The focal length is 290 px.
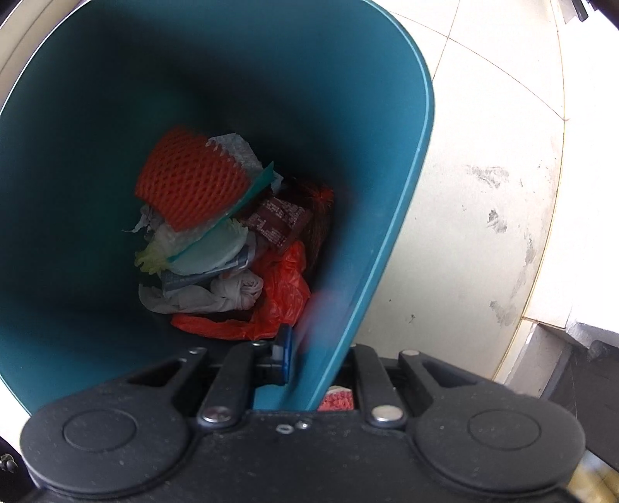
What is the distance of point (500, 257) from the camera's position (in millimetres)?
353

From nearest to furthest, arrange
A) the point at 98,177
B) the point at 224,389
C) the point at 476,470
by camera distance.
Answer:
the point at 476,470
the point at 224,389
the point at 98,177

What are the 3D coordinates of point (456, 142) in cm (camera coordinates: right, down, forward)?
(21.8, -18.4, 35.2)

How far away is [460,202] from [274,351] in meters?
0.359

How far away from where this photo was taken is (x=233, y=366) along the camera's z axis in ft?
0.269

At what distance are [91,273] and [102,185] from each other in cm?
7.9

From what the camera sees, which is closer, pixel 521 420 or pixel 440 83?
pixel 521 420

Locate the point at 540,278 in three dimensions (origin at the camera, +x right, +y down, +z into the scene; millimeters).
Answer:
(340, 15, 318)

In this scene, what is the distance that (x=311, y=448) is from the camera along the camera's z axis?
0.152ft

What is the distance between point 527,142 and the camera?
34.7 cm

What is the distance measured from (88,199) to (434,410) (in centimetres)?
26.4

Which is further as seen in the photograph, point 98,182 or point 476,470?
point 98,182

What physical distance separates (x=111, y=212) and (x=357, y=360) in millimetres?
242

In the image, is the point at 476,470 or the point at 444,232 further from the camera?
the point at 444,232

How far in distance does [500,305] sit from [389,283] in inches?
7.27

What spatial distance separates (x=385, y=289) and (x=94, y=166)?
1.138 feet

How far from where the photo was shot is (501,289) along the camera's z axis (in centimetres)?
35.4

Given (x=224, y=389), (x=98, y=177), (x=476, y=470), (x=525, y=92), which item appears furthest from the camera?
(x=525, y=92)

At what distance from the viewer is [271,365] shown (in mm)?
94

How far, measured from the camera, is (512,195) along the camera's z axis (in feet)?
1.149

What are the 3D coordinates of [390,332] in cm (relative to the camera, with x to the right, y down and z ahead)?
(10.9, 8.5, 36.1)

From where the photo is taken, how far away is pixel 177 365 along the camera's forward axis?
0.080 metres

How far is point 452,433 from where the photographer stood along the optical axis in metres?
0.046
